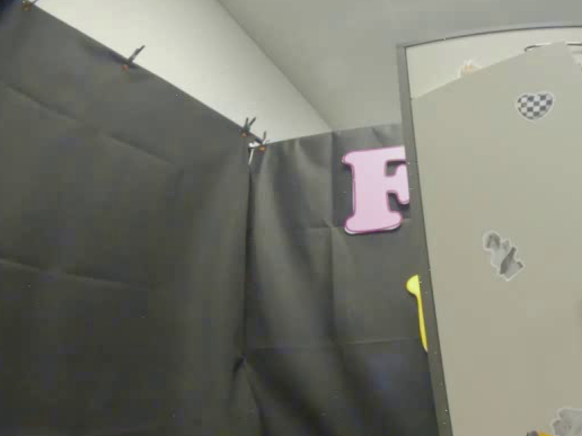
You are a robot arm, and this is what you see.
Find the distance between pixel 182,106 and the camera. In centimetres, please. 115.9 cm
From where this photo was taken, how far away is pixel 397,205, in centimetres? 108.4 cm
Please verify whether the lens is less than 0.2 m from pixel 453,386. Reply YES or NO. NO
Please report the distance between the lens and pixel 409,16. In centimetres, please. 198.2 cm
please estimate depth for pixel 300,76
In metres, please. 2.736 m
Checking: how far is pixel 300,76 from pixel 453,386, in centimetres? 282.6 cm
